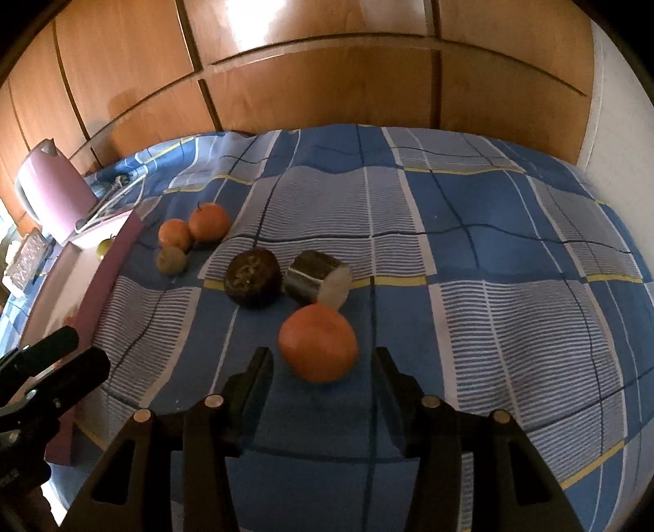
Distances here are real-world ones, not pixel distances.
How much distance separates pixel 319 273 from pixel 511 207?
208 mm

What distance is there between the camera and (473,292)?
14.6cm

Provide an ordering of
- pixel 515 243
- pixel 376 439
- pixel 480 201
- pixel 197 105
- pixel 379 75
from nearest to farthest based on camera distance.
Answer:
pixel 376 439, pixel 515 243, pixel 480 201, pixel 379 75, pixel 197 105

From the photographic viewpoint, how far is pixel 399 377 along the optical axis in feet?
0.29

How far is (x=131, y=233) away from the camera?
0.775 ft

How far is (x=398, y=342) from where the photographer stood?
0.14 metres

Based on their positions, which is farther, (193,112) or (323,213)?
(193,112)

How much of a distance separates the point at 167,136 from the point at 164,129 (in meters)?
0.02

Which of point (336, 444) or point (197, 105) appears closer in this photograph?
point (336, 444)

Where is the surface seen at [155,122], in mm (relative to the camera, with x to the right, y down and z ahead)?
(-339, -332, 349)

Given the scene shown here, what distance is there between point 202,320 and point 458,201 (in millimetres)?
241

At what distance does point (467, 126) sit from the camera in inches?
12.75

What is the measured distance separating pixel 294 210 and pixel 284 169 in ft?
0.30

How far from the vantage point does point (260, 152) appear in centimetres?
31.3

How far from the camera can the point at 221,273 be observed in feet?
0.62

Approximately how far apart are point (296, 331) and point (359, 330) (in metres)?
0.04

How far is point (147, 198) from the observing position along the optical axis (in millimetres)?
313

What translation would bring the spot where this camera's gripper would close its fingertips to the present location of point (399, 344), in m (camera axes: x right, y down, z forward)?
(0.043, -0.003, 0.007)

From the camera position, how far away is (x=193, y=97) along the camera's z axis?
321 millimetres

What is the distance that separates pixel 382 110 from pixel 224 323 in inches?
15.75

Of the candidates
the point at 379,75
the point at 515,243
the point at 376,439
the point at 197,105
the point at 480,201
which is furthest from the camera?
the point at 197,105

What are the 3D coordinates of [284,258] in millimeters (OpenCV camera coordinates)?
(-28, -21, 192)

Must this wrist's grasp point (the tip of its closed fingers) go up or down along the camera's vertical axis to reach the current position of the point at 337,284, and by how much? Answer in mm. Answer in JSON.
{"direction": "up", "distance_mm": 37}

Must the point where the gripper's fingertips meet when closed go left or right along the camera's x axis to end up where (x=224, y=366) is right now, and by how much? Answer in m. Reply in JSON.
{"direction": "left", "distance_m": 0.061}

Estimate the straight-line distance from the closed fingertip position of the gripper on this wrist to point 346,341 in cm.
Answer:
1.9

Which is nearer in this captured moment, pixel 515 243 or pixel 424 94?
pixel 515 243

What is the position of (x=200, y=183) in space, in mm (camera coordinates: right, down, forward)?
(-164, -139, 296)
